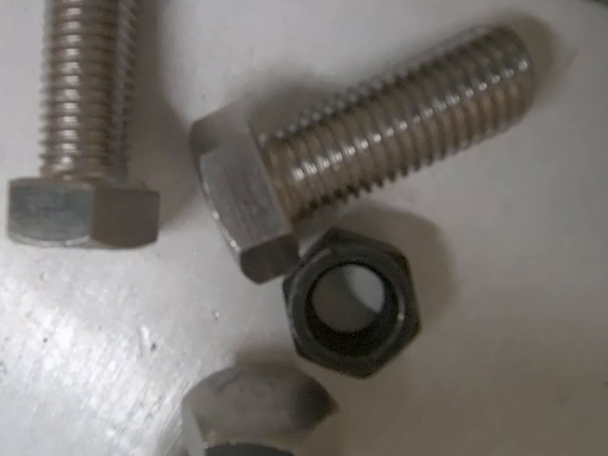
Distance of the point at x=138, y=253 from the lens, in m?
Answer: 0.093 metres
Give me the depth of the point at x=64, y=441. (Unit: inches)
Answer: 3.7 inches
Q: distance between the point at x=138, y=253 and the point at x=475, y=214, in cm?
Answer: 6.0 centimetres
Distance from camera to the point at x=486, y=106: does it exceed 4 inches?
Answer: Nope
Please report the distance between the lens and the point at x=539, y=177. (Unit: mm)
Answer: 94 millimetres
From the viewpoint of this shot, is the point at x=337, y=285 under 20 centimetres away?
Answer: Yep
